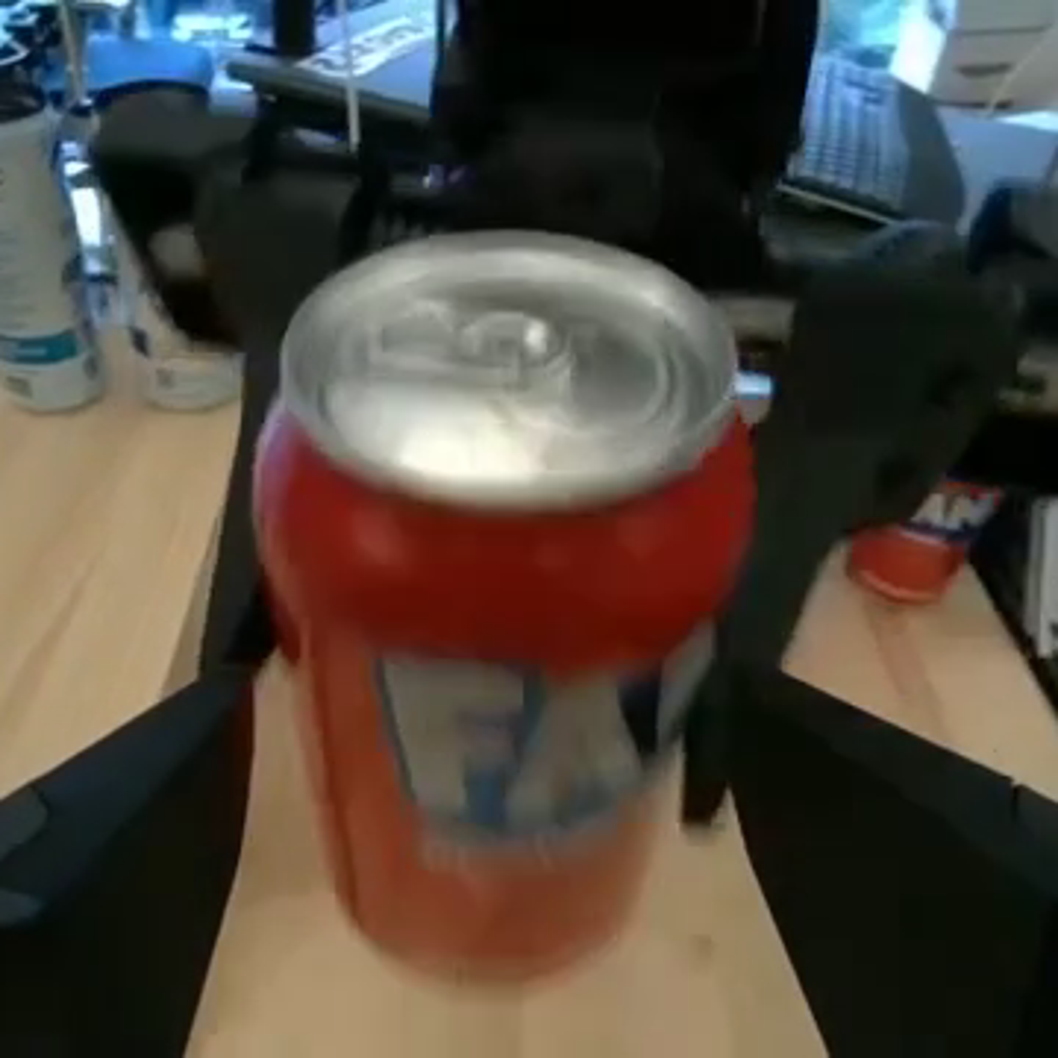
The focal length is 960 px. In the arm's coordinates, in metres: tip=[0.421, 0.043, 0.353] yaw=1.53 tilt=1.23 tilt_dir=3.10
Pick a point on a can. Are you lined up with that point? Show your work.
Can: at (515, 589)
Where the gripper would land if it went straight down: (478, 704)
Gap right in the picture ≈ 0.003 m
Gap up in the picture ≈ 0.003 m
Picture right, in the arm's axes = (cos(yaw), sin(yaw)) = (cos(1.53), sin(1.53)) = (0.041, 0.999)
Picture up, in the arm's axes = (-sin(yaw), cos(yaw)) = (-0.999, 0.041)
Move = gap right × picture right + gap up × picture up = 0.003 × (0.041, 0.999) + 0.003 × (-0.999, 0.041) = (-0.003, 0.003) m
Goal = tip + move = (0.421, 0.043) + (-0.003, 0.003) = (0.418, 0.046) m
Distance to move = √((-0.003)² + 0.003²) = 0.004 m
Lined up (within 0.02 m)? 0.004 < 0.02, so yes
